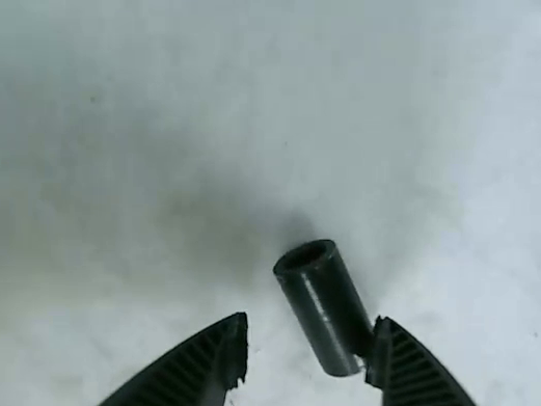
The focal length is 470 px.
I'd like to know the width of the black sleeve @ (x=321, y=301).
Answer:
0.6 inches
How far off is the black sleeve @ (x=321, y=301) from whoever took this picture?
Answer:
4.5 inches
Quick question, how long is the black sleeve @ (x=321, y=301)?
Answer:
1.4 inches
